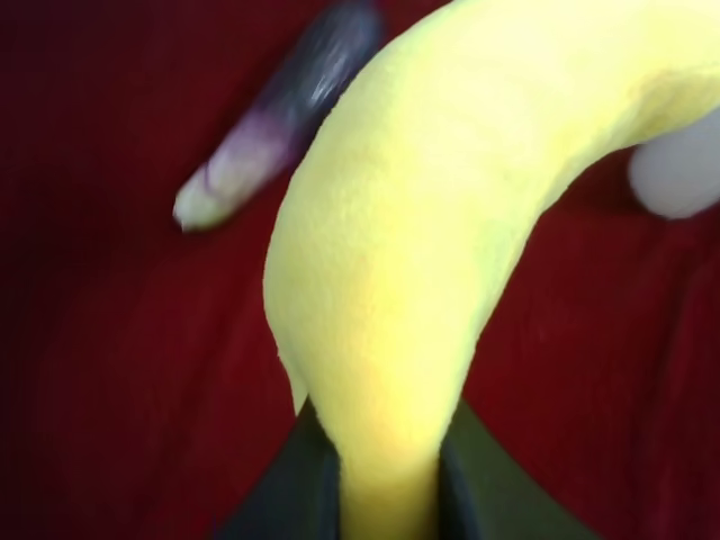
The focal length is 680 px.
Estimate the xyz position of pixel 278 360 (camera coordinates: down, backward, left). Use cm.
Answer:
(4.5, -34.4, 4.3)

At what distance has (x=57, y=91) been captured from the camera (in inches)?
14.27

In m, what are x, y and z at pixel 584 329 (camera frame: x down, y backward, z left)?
(0.031, -0.372, -0.119)

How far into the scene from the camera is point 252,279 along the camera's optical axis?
0.352 metres

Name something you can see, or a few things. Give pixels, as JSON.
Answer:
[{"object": "banana", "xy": [416, 249]}]

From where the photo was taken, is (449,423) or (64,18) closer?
(449,423)

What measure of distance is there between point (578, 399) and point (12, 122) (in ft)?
1.068

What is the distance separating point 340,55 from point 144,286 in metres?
0.151

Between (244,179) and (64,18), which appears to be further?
(64,18)

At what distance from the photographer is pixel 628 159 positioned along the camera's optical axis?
400mm

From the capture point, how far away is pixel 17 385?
324mm

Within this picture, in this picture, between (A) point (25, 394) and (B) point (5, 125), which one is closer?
(A) point (25, 394)

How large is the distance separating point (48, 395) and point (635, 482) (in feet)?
0.956

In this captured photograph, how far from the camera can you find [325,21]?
37.5 cm

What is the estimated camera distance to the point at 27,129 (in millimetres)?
355

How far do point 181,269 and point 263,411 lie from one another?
0.083 meters

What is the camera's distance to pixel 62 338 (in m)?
0.332

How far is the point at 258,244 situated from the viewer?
1.171ft
